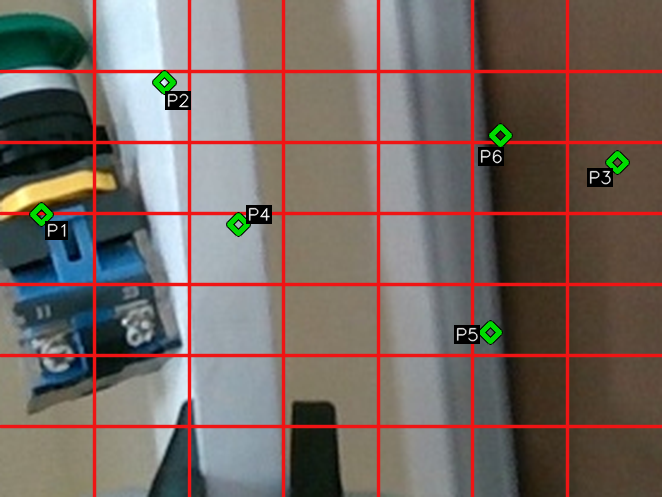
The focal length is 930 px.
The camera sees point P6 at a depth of 21.9 cm.
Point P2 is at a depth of 12.4 cm.
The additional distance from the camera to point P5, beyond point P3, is 4.5 cm.
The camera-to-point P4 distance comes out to 13.1 cm.
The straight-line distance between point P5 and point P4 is 11.3 cm.
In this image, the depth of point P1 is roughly 14.9 cm.
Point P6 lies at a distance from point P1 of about 11.3 cm.
